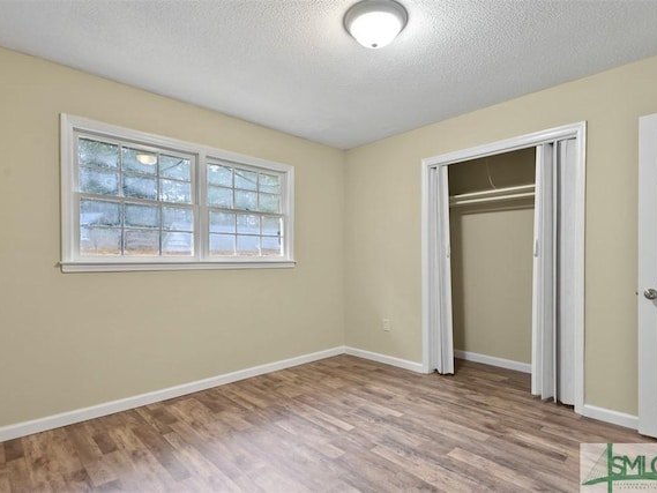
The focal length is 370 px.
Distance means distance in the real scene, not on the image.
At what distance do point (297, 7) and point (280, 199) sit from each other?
7.47 feet

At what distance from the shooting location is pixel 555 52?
251 cm

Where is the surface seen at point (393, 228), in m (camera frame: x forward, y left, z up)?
(4.20, -0.74, 0.21)

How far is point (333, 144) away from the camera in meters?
4.54

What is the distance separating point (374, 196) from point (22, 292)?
3364 millimetres

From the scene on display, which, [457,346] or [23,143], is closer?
[23,143]

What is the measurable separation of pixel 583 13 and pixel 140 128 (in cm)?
319

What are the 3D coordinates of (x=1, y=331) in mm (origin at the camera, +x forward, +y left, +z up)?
(2426, 2148, -562)

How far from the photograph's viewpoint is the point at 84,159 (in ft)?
9.30

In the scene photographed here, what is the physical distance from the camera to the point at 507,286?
410cm

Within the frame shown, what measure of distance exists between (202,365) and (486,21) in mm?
3428

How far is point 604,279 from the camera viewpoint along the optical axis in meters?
2.75

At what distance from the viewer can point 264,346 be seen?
3882mm

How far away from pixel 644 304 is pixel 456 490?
1.79 metres

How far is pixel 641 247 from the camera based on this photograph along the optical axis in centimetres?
248

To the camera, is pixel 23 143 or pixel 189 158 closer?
pixel 23 143

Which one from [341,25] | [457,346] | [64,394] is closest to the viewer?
[341,25]

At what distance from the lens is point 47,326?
2.60 metres

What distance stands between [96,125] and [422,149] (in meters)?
2.99

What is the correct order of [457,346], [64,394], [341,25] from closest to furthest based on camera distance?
[341,25]
[64,394]
[457,346]

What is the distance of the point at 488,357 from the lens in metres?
4.20

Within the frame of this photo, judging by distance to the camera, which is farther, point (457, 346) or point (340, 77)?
point (457, 346)

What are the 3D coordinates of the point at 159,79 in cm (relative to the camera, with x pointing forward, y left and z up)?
(287, 131, 130)
